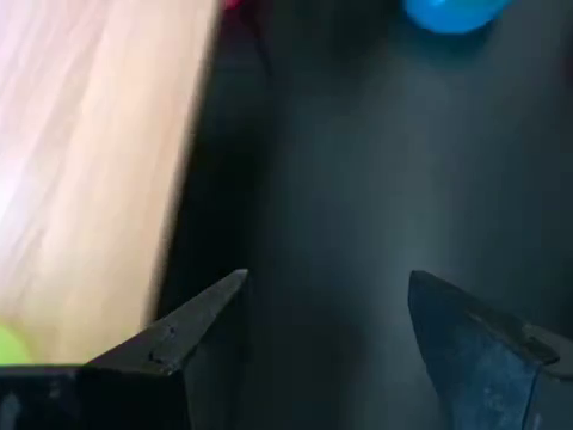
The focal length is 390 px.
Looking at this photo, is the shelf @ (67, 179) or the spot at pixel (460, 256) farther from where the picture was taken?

the spot at pixel (460, 256)

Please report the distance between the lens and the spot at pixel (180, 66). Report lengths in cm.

~26 centimetres

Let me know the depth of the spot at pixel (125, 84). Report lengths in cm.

~26 centimetres

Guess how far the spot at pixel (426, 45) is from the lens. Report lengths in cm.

~39 centimetres

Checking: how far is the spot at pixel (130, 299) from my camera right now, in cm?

~23 centimetres

